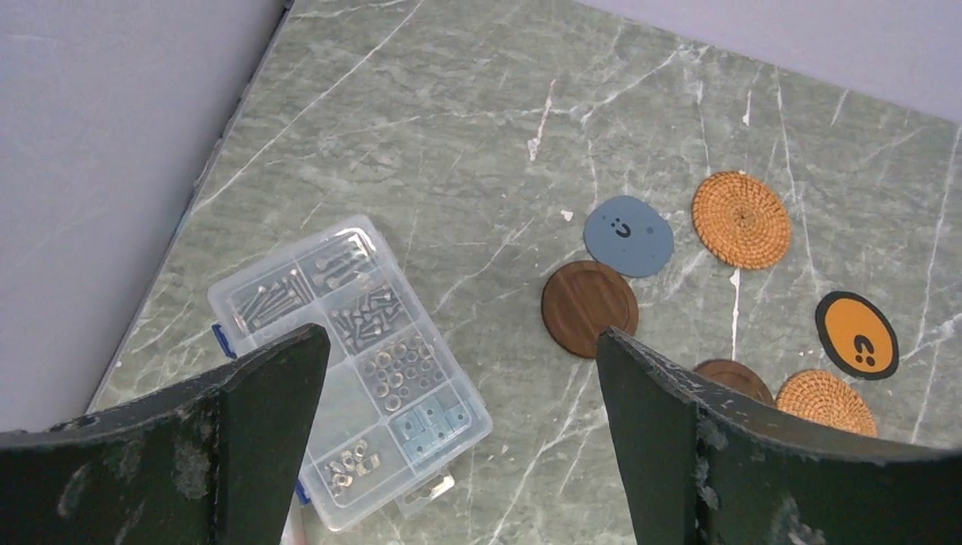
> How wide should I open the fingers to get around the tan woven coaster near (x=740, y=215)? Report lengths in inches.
Roughly 4.2 inches.
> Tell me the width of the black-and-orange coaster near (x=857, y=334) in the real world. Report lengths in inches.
Roughly 3.7 inches.
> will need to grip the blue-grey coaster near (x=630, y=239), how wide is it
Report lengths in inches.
Roughly 3.5 inches.
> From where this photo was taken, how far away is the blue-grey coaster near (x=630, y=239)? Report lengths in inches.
Roughly 18.6 inches.
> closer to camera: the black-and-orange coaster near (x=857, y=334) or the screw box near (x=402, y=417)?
The screw box.
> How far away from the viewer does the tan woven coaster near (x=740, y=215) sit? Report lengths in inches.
Roughly 19.5 inches.
